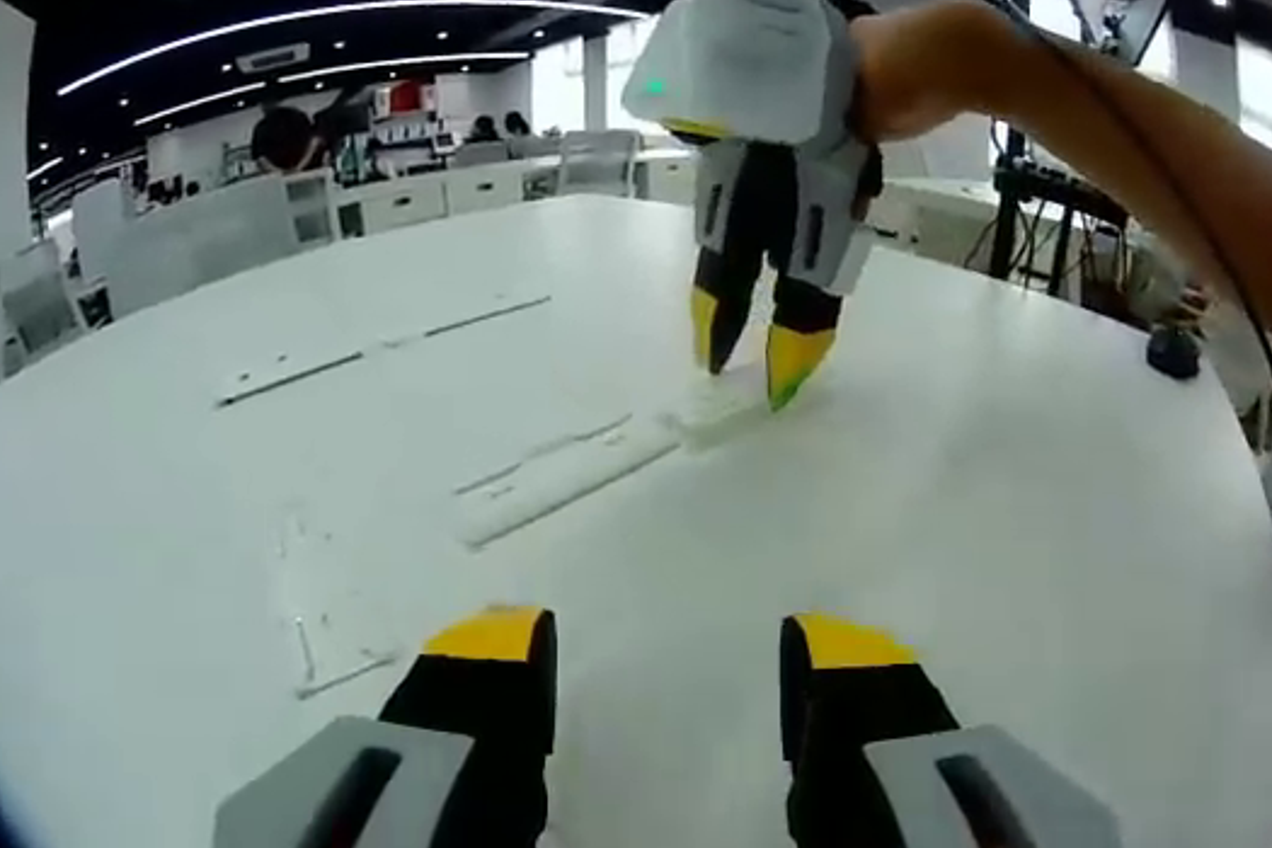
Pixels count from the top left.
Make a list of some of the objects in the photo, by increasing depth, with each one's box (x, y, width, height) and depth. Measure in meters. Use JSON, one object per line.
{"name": "white cabinet", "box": [361, 174, 85, 61], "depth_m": 1.943}
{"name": "white cabinet", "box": [446, 162, 82, 54], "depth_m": 2.137}
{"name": "gray office chair", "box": [557, 131, 83, 68], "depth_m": 2.453}
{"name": "white cabinet", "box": [637, 153, 58, 53], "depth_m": 2.859}
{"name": "gray office chair", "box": [448, 141, 63, 29], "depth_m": 3.430}
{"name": "gray office chair", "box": [506, 136, 54, 24], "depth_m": 3.483}

